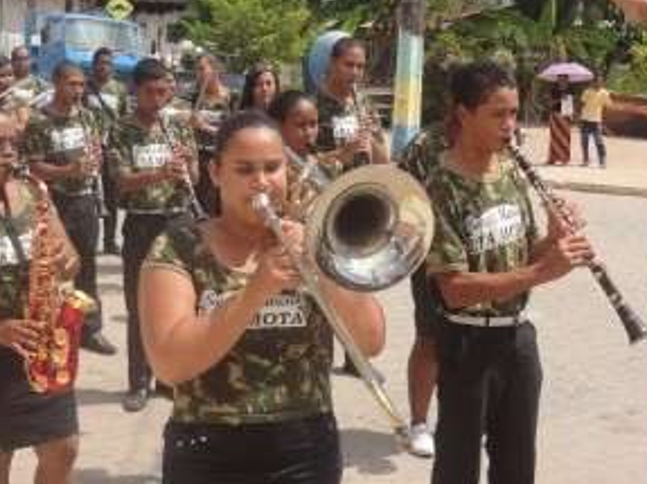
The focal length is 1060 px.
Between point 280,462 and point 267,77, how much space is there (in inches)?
183

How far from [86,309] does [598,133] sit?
16359 millimetres

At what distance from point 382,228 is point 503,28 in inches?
1041

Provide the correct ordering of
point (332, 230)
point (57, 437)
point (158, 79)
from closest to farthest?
point (332, 230) → point (57, 437) → point (158, 79)

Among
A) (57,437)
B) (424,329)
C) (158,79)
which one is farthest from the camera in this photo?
(158,79)

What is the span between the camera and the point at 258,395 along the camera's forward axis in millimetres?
2677

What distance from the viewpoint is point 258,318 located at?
8.73ft

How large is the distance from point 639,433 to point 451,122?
2.80m

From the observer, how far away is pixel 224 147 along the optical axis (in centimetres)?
268

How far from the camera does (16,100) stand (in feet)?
28.9

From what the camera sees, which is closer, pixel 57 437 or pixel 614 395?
pixel 57 437

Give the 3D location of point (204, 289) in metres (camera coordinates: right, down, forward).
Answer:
(-0.30, 0.12, 2.65)

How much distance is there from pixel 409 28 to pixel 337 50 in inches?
415

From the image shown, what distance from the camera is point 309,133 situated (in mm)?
5918

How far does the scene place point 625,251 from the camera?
1176 cm

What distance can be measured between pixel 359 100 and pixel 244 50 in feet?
85.1

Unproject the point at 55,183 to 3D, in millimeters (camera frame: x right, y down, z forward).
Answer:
(-1726, -377, 6782)

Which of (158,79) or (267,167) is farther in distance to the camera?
(158,79)

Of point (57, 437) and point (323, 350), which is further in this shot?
point (57, 437)

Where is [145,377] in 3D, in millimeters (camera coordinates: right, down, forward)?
(-1066, 809, 6312)

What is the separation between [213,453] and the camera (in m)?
2.68

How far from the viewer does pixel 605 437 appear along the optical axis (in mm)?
6011

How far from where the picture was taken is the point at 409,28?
16742 mm
